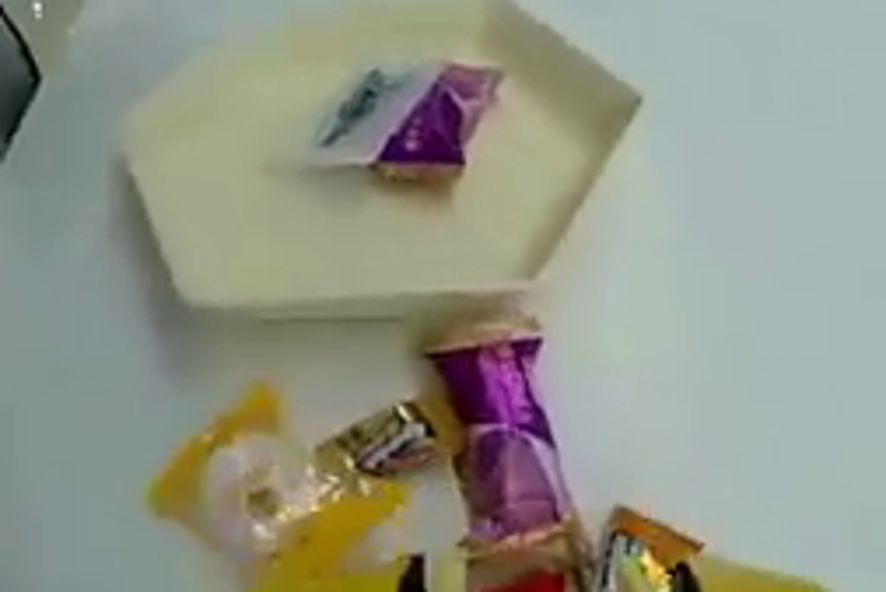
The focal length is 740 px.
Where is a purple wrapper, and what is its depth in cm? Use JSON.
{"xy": [506, 467], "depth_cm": 20.2}
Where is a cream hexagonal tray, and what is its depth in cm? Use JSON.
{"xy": [271, 236], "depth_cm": 27.4}
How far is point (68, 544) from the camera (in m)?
0.181
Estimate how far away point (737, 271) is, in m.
0.286
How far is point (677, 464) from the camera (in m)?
0.225
